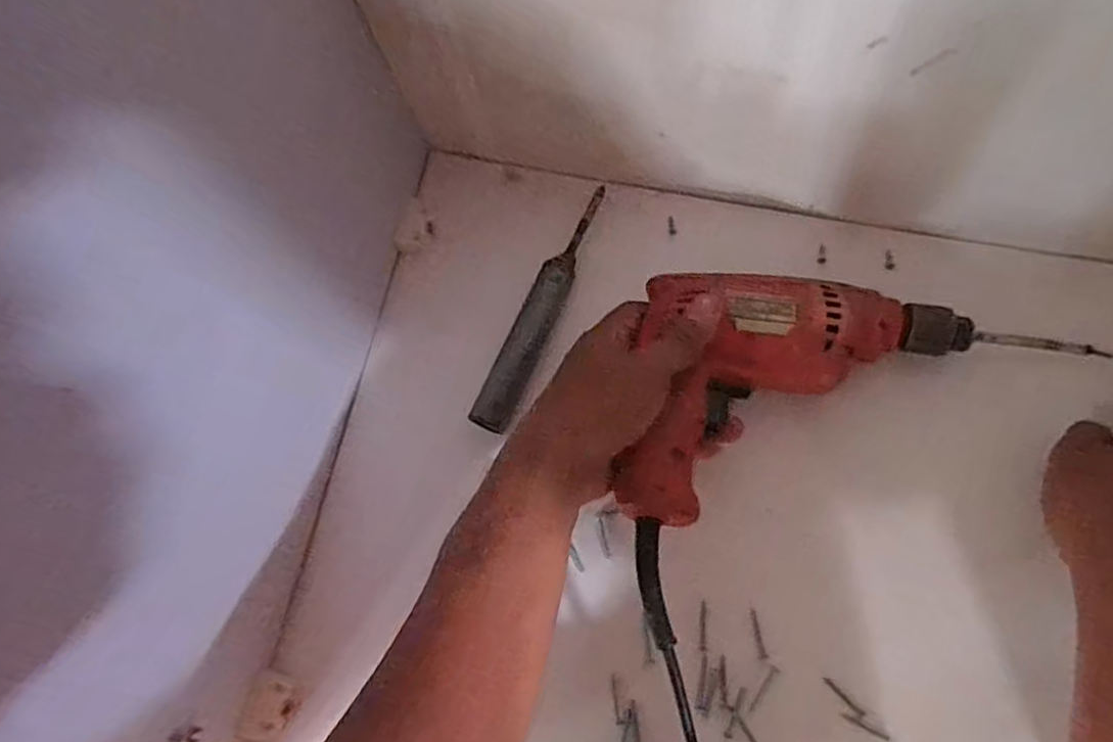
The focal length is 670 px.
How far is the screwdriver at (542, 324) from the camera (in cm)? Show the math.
Edges: (604, 185), (484, 430)
Physical size across the view ~ 18.5 cm
Size in pixels = sqrt((604 - 484)**2 + (430 - 185)**2) = 273 px
Depth = focal length * physical size / size in pixels = 670 * 18.5 / 273 = 45.4 cm
